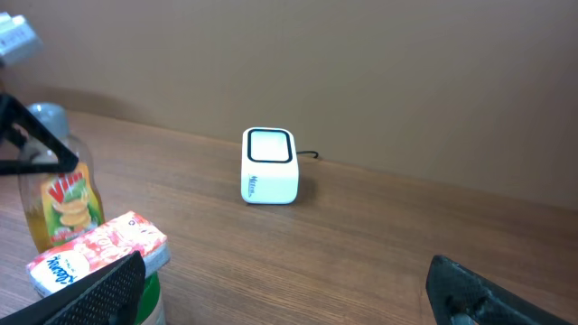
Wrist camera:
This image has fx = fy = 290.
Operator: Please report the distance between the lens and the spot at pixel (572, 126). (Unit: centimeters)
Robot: 49.1
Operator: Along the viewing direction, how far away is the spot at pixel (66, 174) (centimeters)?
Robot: 25.7
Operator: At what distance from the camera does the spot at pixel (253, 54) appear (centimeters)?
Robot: 59.8
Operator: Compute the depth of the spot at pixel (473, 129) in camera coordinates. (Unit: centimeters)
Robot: 53.7
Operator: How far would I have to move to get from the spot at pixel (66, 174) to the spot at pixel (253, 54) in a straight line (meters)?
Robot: 0.431
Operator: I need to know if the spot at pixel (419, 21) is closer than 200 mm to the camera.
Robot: no
